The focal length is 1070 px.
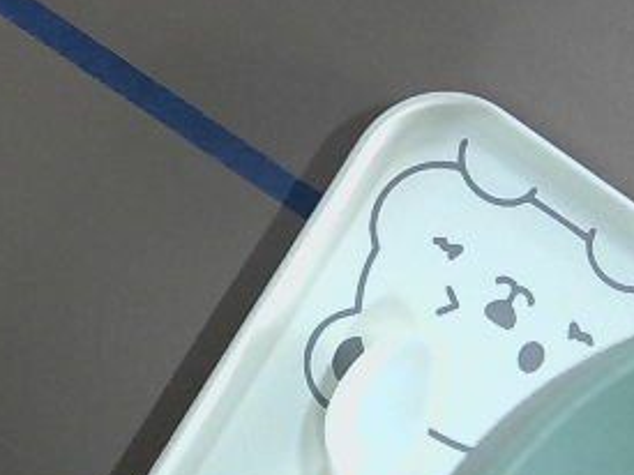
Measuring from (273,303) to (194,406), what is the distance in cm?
3.9

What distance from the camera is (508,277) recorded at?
14.18 inches

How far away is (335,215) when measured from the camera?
34.0cm

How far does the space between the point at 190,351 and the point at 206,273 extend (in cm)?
2.5

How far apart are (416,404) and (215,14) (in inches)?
5.50

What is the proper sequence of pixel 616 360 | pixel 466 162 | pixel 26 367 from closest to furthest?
pixel 616 360, pixel 26 367, pixel 466 162

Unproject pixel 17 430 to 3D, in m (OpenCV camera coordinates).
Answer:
(-0.091, 0.058, 0.326)

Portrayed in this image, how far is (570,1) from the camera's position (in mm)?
365

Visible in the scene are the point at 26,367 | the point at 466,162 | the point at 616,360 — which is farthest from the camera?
the point at 466,162

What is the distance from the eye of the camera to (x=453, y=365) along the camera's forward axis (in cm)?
35.6

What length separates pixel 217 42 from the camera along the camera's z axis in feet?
1.106

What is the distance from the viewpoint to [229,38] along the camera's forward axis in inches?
13.30

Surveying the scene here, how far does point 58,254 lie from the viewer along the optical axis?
0.327 metres

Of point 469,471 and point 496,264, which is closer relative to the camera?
point 469,471

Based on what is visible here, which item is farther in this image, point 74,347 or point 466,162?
point 466,162

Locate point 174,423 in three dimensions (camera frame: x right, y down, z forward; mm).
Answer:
(-45, 58, 337)

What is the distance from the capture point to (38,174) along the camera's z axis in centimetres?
32.5

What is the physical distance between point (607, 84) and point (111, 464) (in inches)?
8.15

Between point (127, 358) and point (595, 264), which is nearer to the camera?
point (127, 358)

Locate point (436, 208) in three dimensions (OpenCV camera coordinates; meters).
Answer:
(0.039, -0.010, 0.353)

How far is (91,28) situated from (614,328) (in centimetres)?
20.0

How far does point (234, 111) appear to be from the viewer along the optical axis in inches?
13.35

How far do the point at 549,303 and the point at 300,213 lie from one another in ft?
0.296
